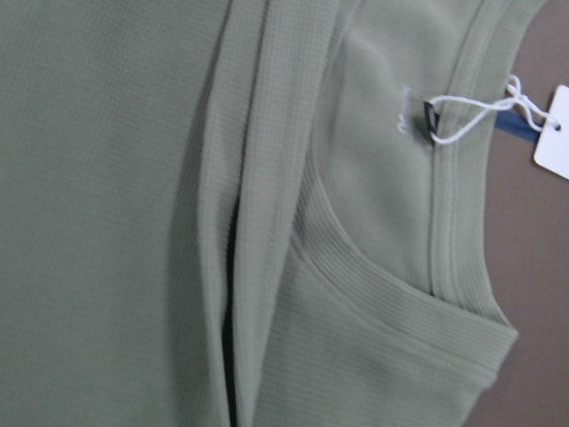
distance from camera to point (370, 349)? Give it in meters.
Around 0.195 m
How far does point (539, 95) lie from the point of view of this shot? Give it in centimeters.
Around 22.1 cm
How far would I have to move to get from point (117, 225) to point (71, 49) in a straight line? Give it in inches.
Around 2.8 in
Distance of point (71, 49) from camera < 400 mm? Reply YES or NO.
YES
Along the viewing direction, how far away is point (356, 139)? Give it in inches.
Around 7.8 in
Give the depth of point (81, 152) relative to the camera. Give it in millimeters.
Around 179 mm
